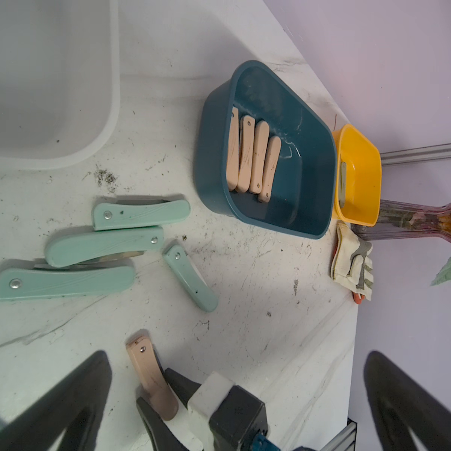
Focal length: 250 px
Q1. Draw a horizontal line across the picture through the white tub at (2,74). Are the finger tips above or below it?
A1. below

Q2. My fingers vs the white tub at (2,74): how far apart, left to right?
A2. 6.5 inches left

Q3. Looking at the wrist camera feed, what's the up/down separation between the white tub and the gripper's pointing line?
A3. 3.7 inches up

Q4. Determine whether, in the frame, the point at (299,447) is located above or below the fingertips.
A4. below

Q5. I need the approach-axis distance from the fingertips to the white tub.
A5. 5.4 inches

